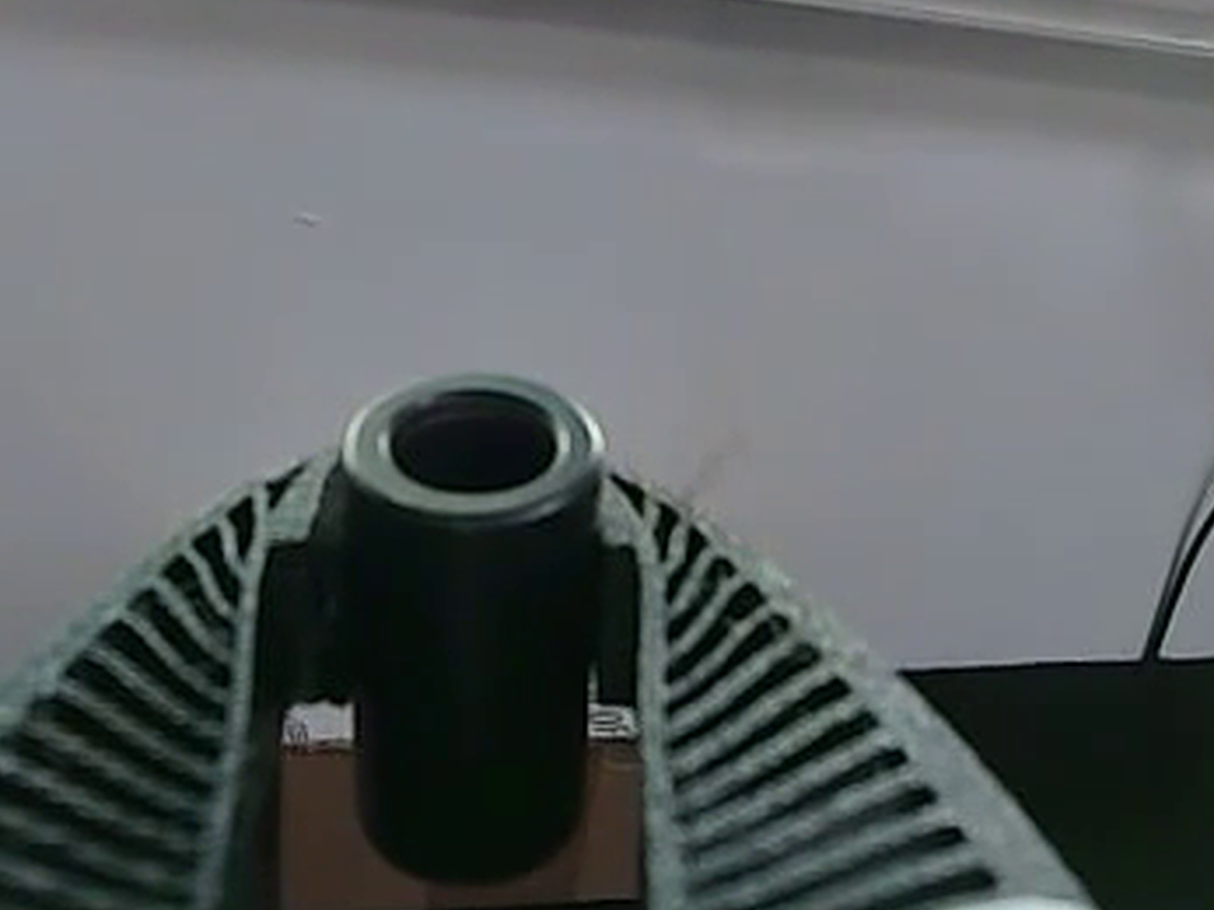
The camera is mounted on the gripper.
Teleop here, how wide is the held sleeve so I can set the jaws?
Approximately 2.1 centimetres
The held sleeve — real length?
Approximately 4.3 centimetres
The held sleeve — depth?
Approximately 12.5 centimetres
